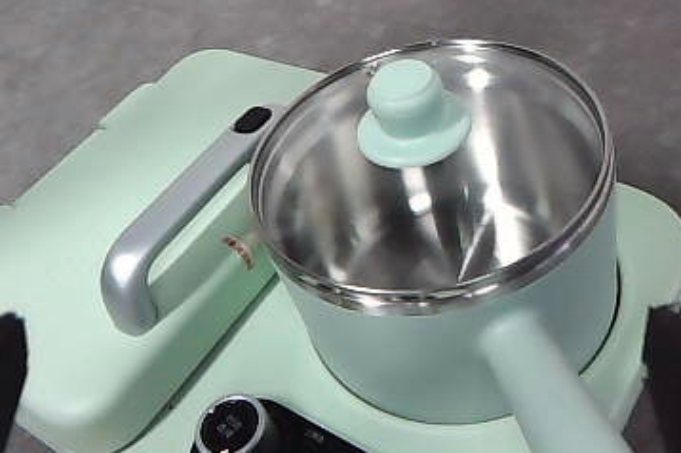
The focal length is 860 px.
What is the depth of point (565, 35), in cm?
65.0
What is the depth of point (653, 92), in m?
0.579
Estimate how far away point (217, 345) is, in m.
0.436
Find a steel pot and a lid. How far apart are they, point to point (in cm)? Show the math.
Steel pot: pixel (406, 153), depth ≈ 34.6 cm
Lid: pixel (440, 172), depth ≈ 37.0 cm
Offset in the image plane ≈ 1.9 cm
Depth offset = 37.0 − 34.6 = 2.4 cm
Straight-line distance = √(offset in the image plane² + depth offset²) = √(1.9² + 2.4²) = 3.1 cm
